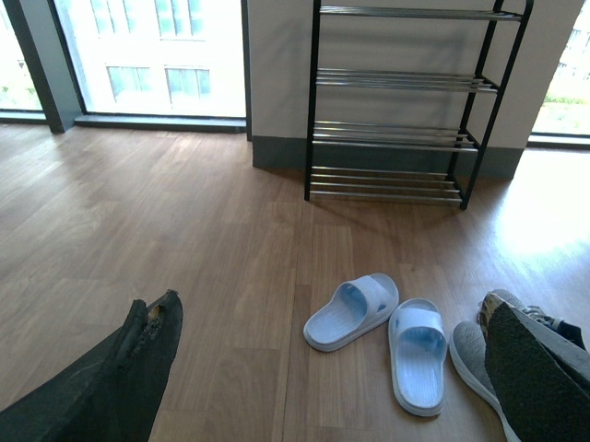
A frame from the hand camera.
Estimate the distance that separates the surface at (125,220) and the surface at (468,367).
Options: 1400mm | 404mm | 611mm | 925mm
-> 925mm
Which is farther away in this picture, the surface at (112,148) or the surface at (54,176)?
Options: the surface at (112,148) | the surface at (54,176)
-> the surface at (112,148)
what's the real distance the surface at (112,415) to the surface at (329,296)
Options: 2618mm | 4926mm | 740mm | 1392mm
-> 740mm
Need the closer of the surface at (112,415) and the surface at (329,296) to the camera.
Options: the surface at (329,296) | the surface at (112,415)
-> the surface at (112,415)
